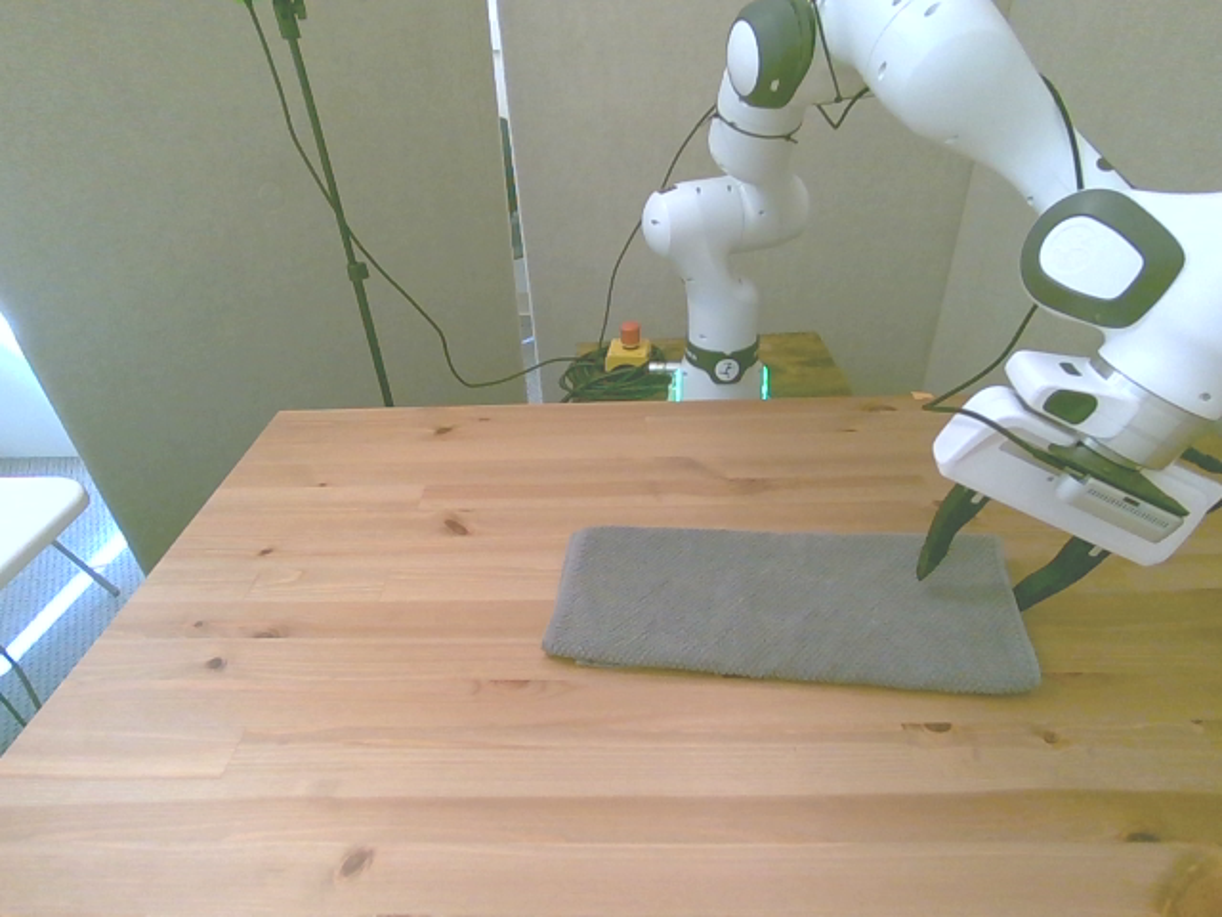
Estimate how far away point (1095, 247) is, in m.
0.512
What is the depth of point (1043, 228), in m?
0.543
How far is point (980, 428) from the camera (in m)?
0.547
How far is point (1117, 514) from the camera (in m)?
0.565
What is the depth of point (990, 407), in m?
0.544
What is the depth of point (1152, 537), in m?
0.569
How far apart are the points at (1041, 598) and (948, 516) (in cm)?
10.9
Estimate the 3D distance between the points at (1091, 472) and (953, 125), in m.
0.315
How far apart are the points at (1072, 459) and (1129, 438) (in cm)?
4.6
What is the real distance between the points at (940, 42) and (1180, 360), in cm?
31.4
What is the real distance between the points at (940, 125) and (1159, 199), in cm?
20.0
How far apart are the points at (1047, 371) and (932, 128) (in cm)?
26.0
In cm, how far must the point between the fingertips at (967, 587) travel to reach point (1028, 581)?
4.9
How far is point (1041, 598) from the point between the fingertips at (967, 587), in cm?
5.7
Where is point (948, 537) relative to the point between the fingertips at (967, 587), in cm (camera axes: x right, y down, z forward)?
-3.1, -4.6, -3.3
